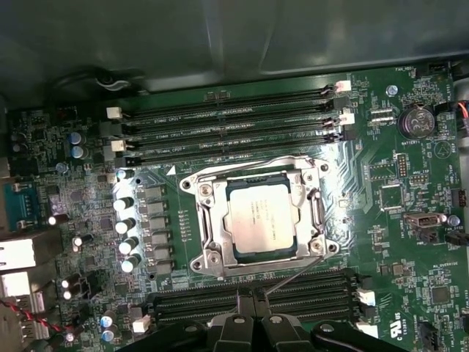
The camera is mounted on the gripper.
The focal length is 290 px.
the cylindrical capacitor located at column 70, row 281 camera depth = 0.188 m
